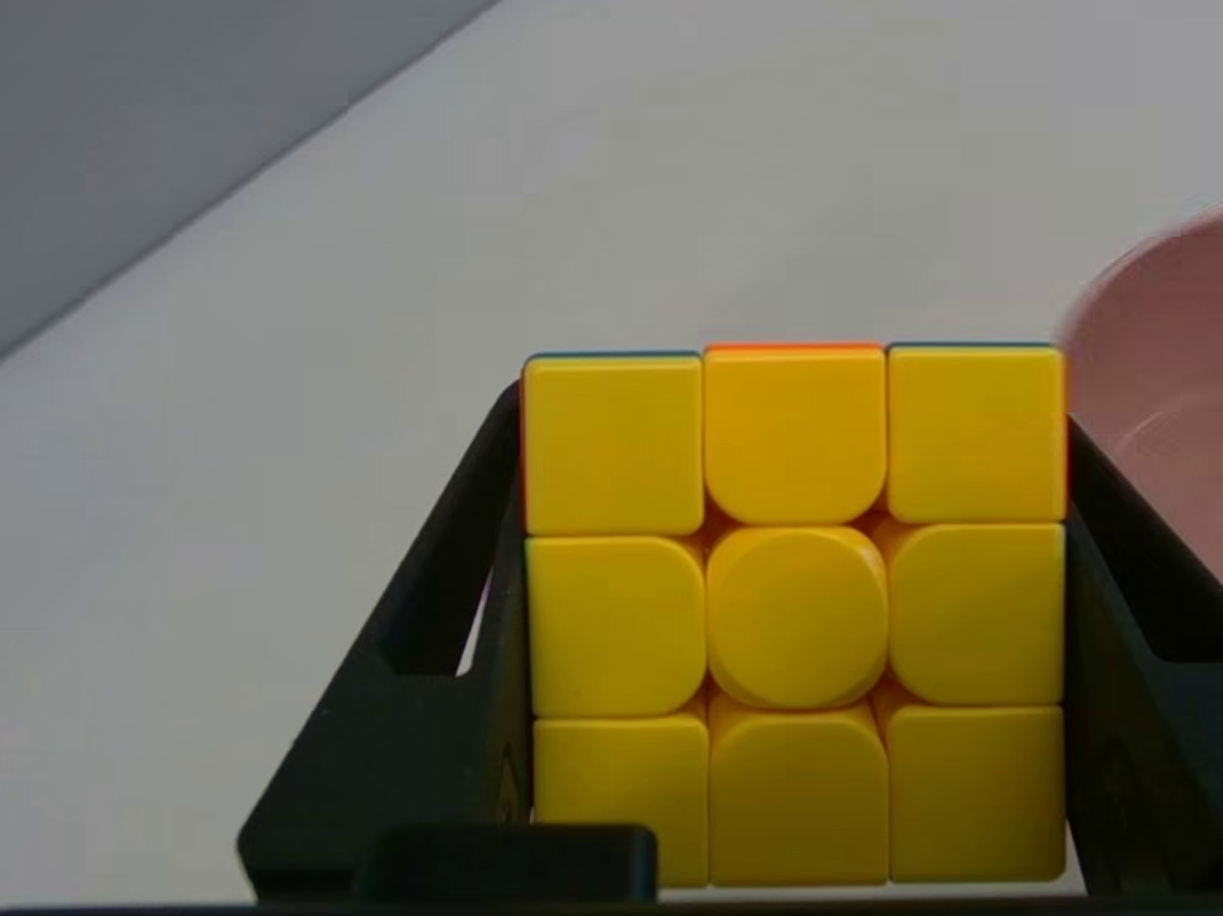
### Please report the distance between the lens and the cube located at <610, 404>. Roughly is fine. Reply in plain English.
The cube located at <610, 404> is at a depth of 4 inches.

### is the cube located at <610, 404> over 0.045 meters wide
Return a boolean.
False

